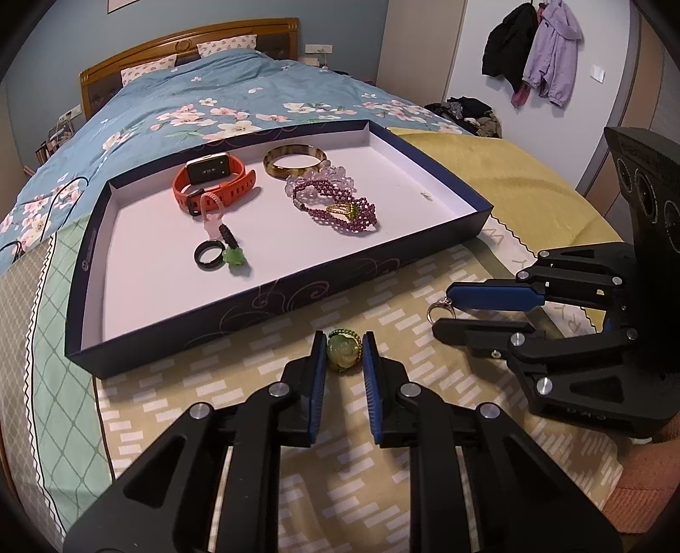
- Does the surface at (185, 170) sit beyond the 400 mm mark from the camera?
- no
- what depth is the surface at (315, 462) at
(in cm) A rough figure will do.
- 9 cm
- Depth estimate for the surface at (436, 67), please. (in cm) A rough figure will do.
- 148 cm
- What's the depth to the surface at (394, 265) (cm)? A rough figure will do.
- 16 cm
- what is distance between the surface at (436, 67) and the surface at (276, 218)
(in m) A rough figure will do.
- 2.18 m
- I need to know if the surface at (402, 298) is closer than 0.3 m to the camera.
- yes
